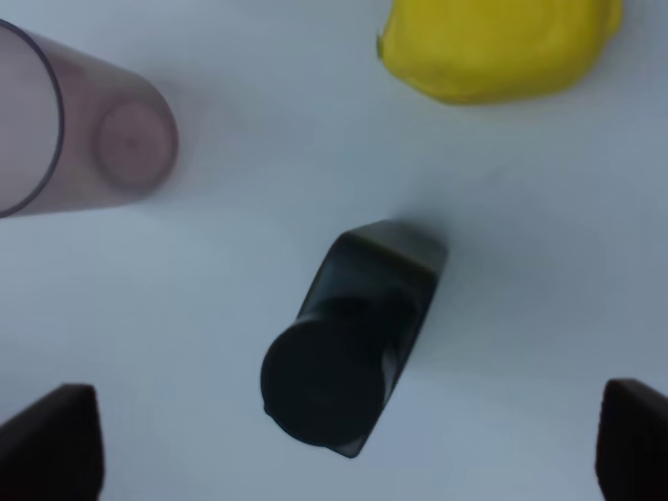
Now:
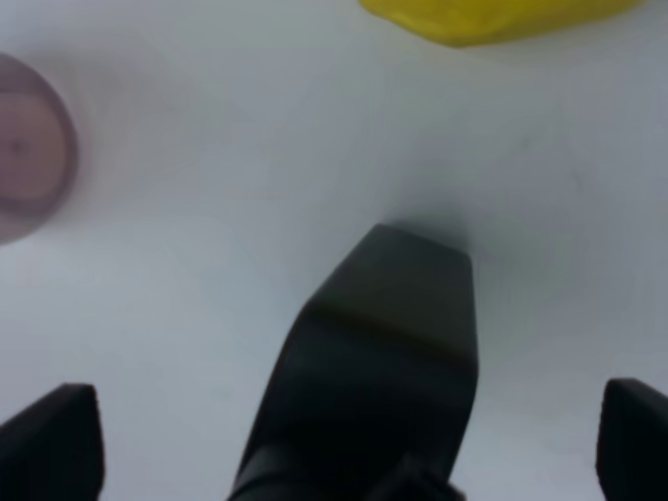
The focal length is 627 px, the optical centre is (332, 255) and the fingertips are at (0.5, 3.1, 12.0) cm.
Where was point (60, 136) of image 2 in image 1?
[165, 136]
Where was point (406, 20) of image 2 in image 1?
[416, 80]
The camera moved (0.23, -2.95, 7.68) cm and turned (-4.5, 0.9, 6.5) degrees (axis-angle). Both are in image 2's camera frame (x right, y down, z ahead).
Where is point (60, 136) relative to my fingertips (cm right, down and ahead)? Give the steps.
Match in image 1: (165, 136)
Lens distortion: small
Corrected for the turn = (165, 136) rotated by (4.5, -0.9, -6.5) degrees = (136, 104)
Parallax in x = 136 - 60 = 76 px
Pixels from centre = 136 - 332 = -196 px
Depth = (focal length · move right - pixels from centre · move ahead) / parallax = (627 · 0.23 - (-196) · 7.68) / 76 = (144.21 - (-1505.28)) / 76 = 1649.49 / 76 = 21.7 cm
Right of the camera = (x - centre x) · depth / focal length = (60 - 332) · 21.7 / 627 = -9.4 cm
Down from the camera = (y - centre y) · depth / focal length = (136 - 255) · 21.7 / 627 = -4.1 cm
From the fingertips = (right, down, depth) - fingertips = (-9.4, -4.1, 21.7) - (0.5, 3.1, 12.0) = (-9.9, -7.2, 9.7) cm
Is that point where the fingertips would close? no
